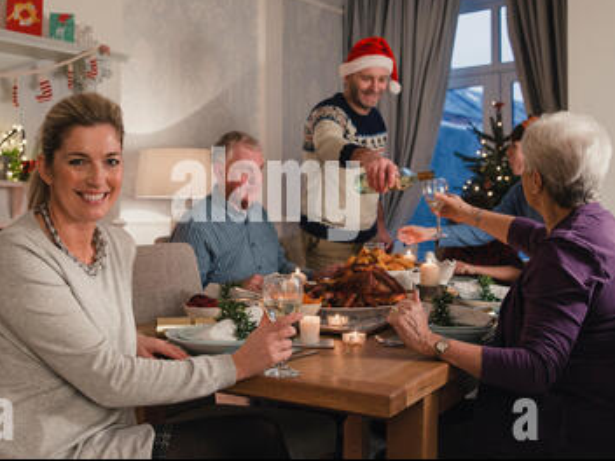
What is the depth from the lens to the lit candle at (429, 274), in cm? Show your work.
Edges: (429, 258), (429, 286)
Actual size across the line of sight: about 8.2 cm
Apparent size = 286 - 258 = 28 px
Focal length: about 680 px
Distance = focal length * actual size / apparent size = 680 * 8.2 / 28 = 199.1 cm
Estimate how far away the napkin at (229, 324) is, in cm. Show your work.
Edges: (199, 327), (259, 323)
Actual size across the line of sight: about 14.3 cm
Apparent size = sqrt((259 - 199)^2 + (327 - 323)^2) = 60 px
Distance = focal length * actual size / apparent size = 680 * 14.3 / 60 = 162.1 cm
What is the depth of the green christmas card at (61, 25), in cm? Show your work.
Edges: (64, 12), (64, 41)
Actual size across the line of sight: about 16.5 cm
Apparent size = 41 - 12 = 29 px
Distance = focal length * actual size / apparent size = 680 * 16.5 / 29 = 386.9 cm
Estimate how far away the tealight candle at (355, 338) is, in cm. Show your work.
Edges: (341, 338), (366, 338)
Actual size across the line of sight: about 5.8 cm
Apparent size = 366 - 341 = 25 px
Distance = focal length * actual size / apparent size = 680 * 5.8 / 25 = 157.8 cm
